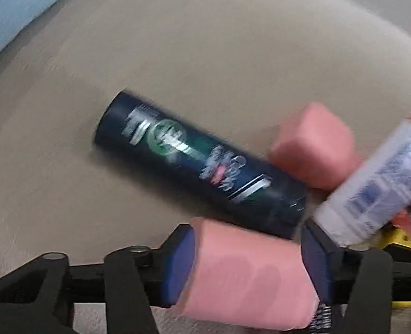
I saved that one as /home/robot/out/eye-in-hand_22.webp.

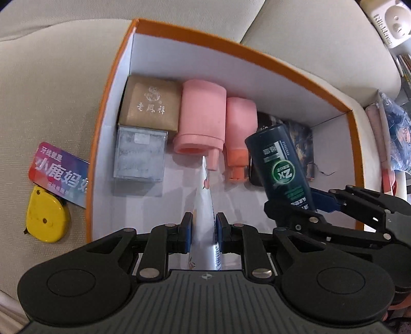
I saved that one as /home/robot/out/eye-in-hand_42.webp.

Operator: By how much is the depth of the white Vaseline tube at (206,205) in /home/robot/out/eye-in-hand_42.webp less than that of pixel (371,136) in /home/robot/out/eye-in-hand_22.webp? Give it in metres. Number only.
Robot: 0.15
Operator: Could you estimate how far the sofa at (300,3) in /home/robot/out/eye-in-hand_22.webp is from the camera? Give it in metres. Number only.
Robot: 0.33
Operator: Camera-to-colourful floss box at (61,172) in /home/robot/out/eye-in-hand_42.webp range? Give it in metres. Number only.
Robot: 0.14
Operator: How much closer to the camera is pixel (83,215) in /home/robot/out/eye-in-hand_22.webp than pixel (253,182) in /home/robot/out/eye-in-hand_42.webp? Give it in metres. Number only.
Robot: 0.04
